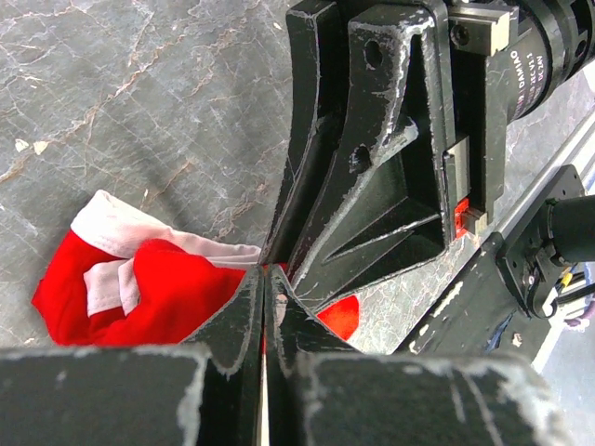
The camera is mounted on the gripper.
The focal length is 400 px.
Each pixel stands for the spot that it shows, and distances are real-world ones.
Question: distance between the spot at (422, 374) and the spot at (387, 373)?
Answer: 0.3cm

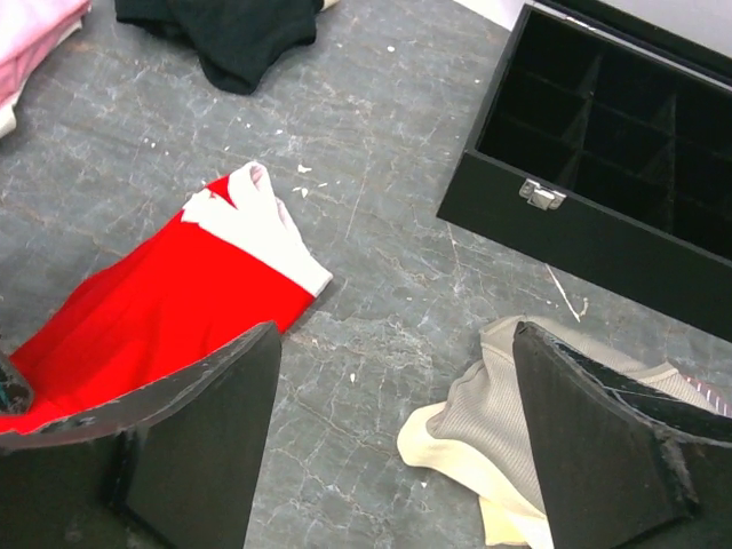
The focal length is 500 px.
Question: distance between the spot at (456, 79) and the spot at (228, 361)?
Answer: 48.1cm

